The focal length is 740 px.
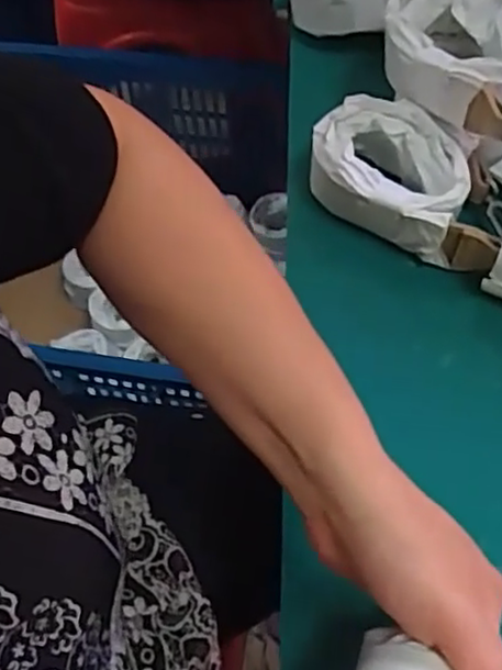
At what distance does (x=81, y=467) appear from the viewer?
302mm

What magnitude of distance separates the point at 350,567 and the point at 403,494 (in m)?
0.037

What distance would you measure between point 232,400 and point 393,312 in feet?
0.573

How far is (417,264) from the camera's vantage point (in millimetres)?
490

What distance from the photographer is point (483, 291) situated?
1.538 feet

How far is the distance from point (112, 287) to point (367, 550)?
6.86 inches

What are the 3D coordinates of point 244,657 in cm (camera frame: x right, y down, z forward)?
(-1.1, 44.8, 104.5)

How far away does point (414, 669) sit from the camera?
296 mm

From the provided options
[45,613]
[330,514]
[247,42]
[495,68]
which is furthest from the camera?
[247,42]

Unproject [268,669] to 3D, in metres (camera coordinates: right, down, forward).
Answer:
(0.023, 0.467, 1.052)

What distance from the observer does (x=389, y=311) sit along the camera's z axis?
47.9cm

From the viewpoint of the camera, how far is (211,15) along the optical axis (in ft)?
3.424

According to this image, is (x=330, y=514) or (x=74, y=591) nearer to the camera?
(x=74, y=591)

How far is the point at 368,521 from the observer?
29.9 centimetres

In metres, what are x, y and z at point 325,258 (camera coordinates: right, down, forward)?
(0.051, -0.053, 0.510)

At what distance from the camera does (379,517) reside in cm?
29.8

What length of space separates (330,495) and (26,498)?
0.122 m

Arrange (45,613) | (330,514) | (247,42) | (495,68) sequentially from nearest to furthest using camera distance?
(45,613), (330,514), (495,68), (247,42)

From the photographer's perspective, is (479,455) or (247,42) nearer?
(479,455)

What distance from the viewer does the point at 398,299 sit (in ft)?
1.580

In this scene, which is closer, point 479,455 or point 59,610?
point 59,610

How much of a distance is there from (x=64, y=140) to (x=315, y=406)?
15.9 cm

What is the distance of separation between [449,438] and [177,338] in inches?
7.37
